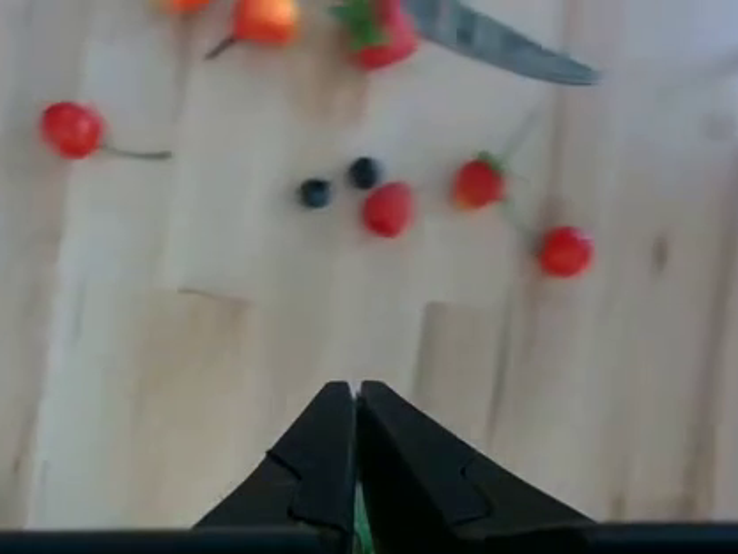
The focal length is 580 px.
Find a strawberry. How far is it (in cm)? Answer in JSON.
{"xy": [388, 206], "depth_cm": 26.9}
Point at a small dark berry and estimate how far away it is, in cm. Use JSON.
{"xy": [363, 174], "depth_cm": 27.3}
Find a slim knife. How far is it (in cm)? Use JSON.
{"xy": [459, 27], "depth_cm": 28.3}
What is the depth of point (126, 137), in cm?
26.4
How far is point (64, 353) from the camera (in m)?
0.265
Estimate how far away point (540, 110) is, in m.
0.293
